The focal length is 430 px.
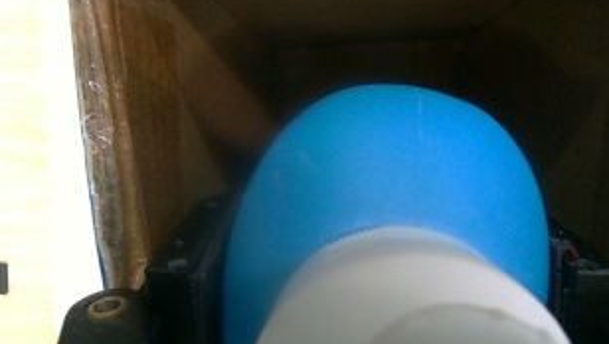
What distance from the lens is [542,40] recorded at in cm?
11.0

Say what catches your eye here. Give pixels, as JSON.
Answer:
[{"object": "blue bottle", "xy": [394, 224]}, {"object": "white cap", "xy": [412, 343]}]

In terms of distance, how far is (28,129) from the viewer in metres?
0.266

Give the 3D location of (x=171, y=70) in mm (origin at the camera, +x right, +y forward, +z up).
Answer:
(-24, 78, 18)

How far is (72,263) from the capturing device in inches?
10.74

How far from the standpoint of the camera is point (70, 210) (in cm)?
26.8

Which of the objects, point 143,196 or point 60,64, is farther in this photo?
point 60,64

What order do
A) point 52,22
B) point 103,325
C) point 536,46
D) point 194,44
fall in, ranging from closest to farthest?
point 103,325
point 194,44
point 536,46
point 52,22

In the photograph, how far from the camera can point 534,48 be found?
11.7 cm

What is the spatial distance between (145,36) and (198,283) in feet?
0.150

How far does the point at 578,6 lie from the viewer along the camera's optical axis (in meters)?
0.090

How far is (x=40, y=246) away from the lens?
0.275 m

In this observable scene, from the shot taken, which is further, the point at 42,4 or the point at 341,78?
the point at 42,4

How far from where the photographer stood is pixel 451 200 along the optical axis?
0.067m

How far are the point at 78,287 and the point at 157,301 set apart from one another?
246 millimetres

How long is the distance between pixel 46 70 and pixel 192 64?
21.6 centimetres

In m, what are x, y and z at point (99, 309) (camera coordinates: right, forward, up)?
(-0.032, 0.066, -0.021)

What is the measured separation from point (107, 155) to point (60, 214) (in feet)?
0.768
